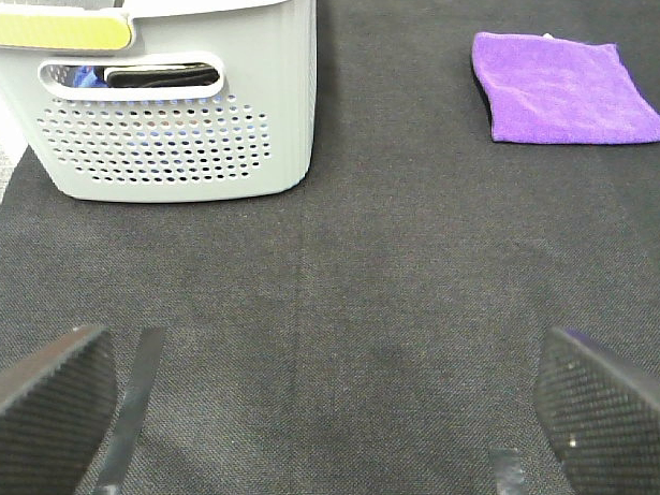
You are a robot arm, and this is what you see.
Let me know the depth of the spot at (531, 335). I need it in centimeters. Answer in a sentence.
Measured from the camera, the spot at (531, 335) is 37.7 centimeters away.
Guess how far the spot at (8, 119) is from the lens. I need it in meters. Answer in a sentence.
The estimated depth of the spot at (8, 119) from the camera is 0.549 meters.
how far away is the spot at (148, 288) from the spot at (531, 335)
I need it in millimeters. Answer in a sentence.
The estimated distance from the spot at (148, 288) to the spot at (531, 335) is 288 millimeters.
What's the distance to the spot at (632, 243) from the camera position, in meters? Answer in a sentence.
From the lens, the spot at (632, 243) is about 0.421 meters away.
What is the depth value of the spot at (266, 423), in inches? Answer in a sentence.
The distance from the camera to the spot at (266, 423) is 13.7 inches.
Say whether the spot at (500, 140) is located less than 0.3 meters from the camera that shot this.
nope
